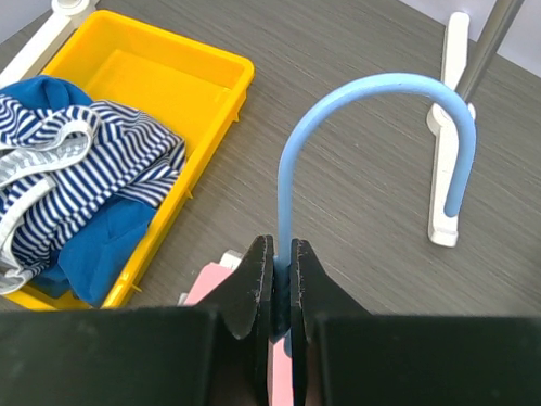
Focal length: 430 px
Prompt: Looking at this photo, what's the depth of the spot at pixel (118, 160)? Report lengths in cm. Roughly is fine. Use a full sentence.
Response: Judging by eye, the spot at pixel (118, 160) is 47 cm from the camera.

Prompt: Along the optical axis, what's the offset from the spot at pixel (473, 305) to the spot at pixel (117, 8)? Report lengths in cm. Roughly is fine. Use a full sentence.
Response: The spot at pixel (117, 8) is farther from the camera than the spot at pixel (473, 305) by 20 cm.

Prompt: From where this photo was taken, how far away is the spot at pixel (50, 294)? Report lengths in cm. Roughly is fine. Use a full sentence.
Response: Seen from the camera, the spot at pixel (50, 294) lies at a depth of 48 cm.

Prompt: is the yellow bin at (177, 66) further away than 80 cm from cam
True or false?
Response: False

